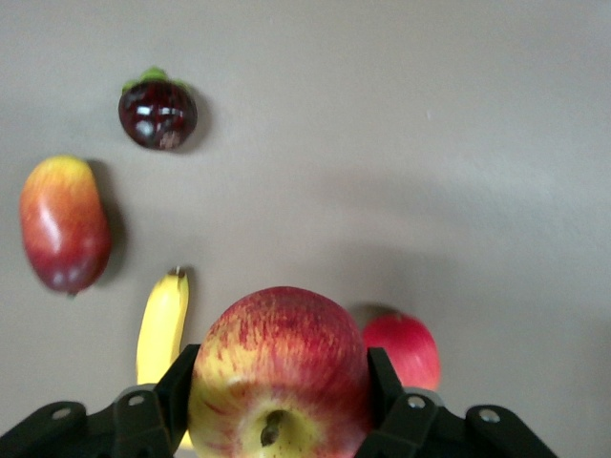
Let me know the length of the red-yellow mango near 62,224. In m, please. Approximately 0.114 m.
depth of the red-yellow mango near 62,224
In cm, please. Maybe 30.0 cm.
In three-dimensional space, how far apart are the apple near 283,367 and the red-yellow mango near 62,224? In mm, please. Around 268 mm.
